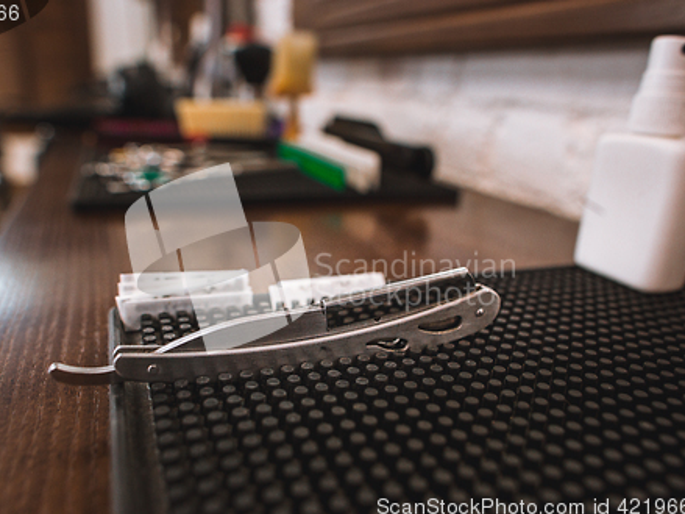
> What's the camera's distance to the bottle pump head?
about 28.1 centimetres
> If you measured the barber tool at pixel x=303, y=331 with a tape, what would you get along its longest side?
about 14.6 centimetres
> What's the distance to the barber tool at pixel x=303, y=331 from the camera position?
about 22.3 centimetres
